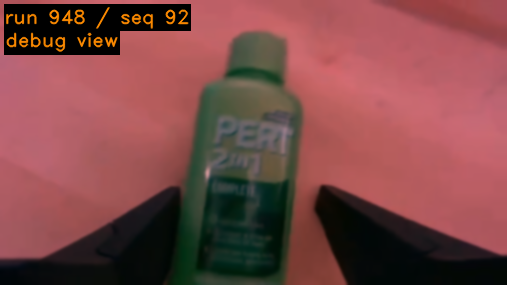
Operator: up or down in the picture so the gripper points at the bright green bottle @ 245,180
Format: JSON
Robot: {"value": "up"}
